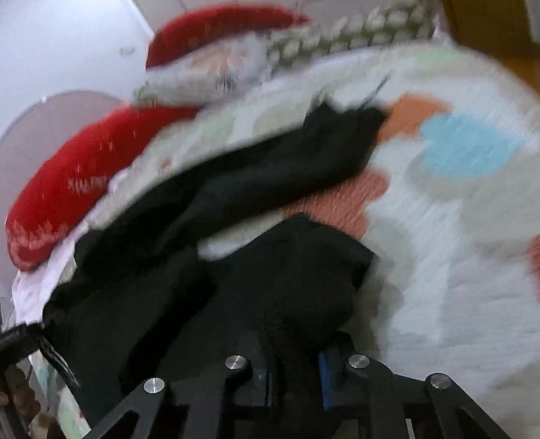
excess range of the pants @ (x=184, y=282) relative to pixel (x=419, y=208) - 2.8 cm
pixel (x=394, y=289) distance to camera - 13.4 cm
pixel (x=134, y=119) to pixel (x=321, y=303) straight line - 80.7 cm
